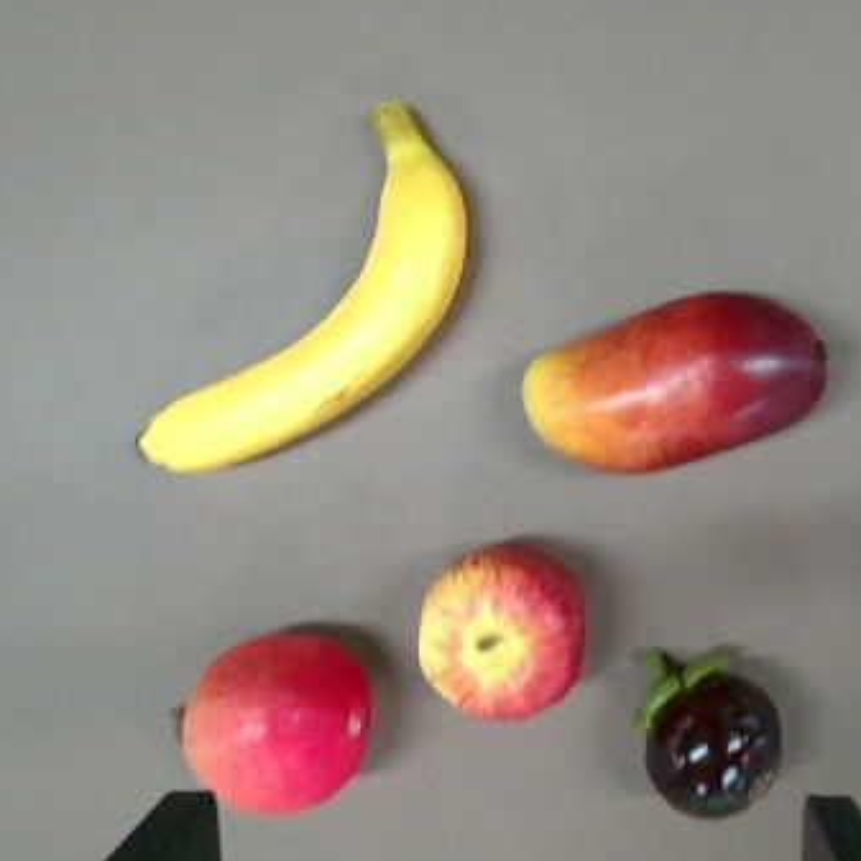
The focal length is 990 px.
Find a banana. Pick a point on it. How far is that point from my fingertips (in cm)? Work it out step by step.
Where the fingertips would meet: pixel (510, 847), depth ≈ 16.4 cm
Banana: pixel (300, 387), depth ≈ 41.7 cm
Ahead = object depth - fingertip depth = 41.7 - 16.4 = 25.3 cm
Right of the fingertips ≈ -10.4 cm
Down from the fingertips ≈ -9.9 cm
Straight-line distance = √(ahead² + right² + down²) = √(25.3² + (-10.4)² + (-9.9)²) = 29.1 cm
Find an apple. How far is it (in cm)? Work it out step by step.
Location: (504, 627)
Edges: (502, 542), (502, 719)
Apparent size = 719 - 542 = 177 px
True size ≈ 7.1 cm
Distance from the camera = focal length × true size / apparent size = 990 × 7.1 / 177 = 39.7 cm
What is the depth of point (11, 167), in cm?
45.5
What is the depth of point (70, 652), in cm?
48.4
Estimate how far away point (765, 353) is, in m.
0.38
